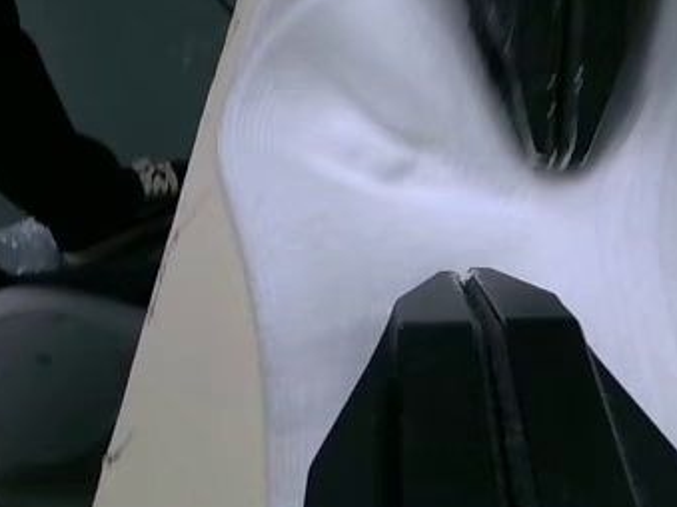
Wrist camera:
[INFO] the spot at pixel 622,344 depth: 10.4 centimeters
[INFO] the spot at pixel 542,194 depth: 12.0 centimeters
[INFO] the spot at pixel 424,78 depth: 12.7 centimeters
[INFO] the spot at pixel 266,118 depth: 13.8 centimeters
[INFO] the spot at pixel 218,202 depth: 14.5 centimeters
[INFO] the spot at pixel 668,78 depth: 12.5 centimeters
